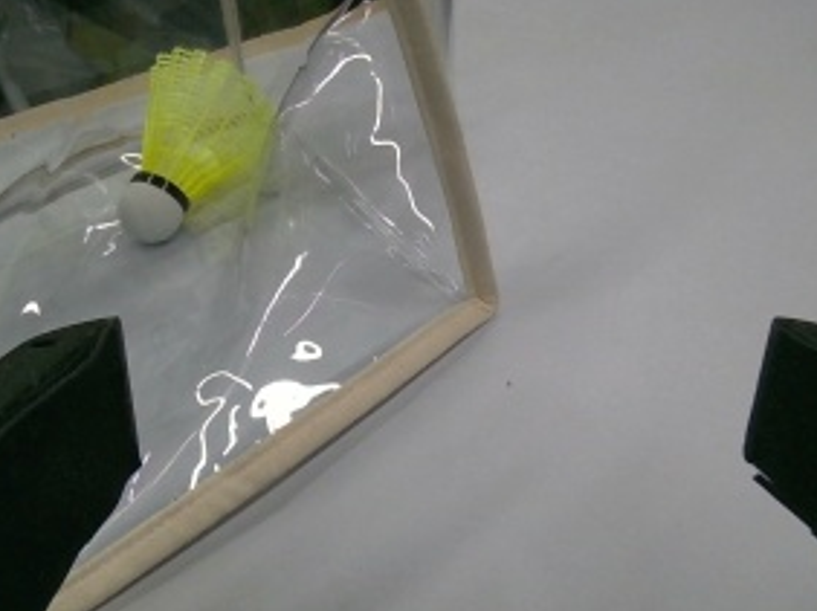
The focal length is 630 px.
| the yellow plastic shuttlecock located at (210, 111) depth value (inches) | 11.3 |
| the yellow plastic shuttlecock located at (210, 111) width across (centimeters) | 5.7 |
